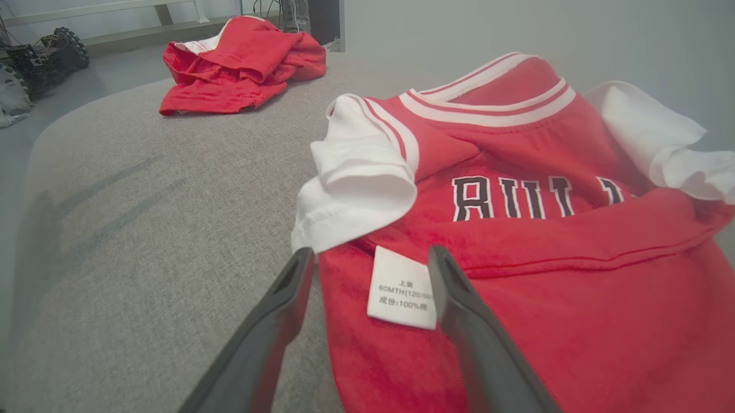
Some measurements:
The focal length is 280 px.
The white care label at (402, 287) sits 10 centimeters from the camera.
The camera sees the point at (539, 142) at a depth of 18 centimeters.
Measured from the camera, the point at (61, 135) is 27 centimeters away.
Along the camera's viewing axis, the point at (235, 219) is 16 centimeters out.
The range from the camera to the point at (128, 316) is 13 centimeters.
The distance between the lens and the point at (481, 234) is 13 centimeters.
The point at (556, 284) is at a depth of 11 centimeters.
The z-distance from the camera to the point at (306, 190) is 12 centimeters.
